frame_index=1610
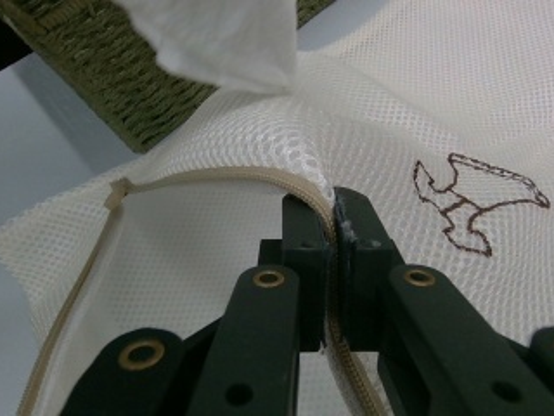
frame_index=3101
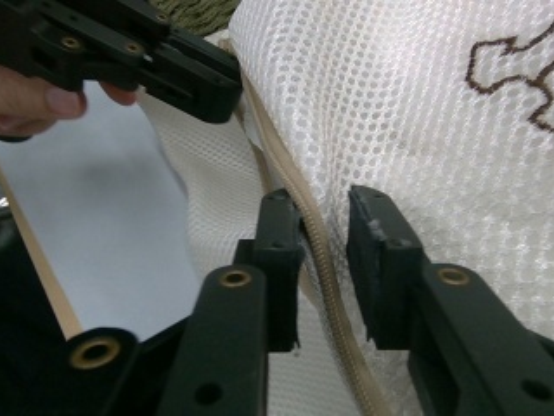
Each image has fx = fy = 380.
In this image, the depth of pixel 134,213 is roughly 274 mm.
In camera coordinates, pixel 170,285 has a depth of 240 mm.
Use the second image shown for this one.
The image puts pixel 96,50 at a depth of 157 mm.
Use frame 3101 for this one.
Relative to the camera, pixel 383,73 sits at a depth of 147 mm.
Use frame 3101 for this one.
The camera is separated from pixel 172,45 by 179 mm.
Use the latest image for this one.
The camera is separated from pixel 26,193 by 316 mm.
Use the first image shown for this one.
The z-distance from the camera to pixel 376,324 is 79 mm.
